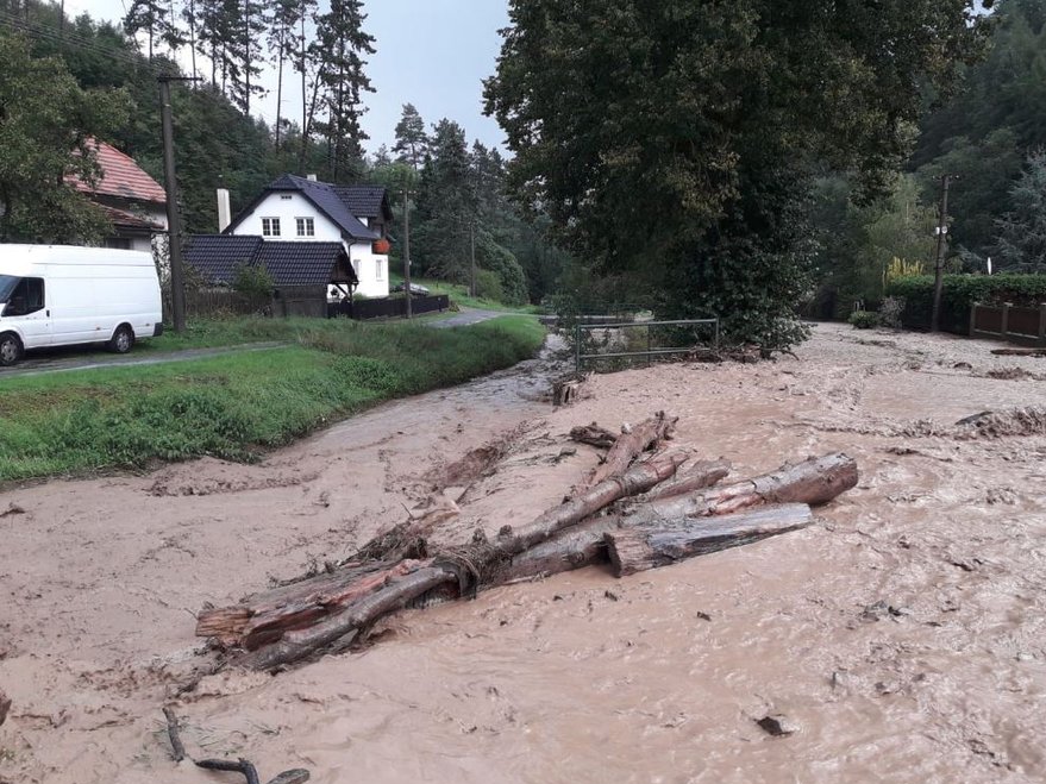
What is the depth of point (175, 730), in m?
4.697
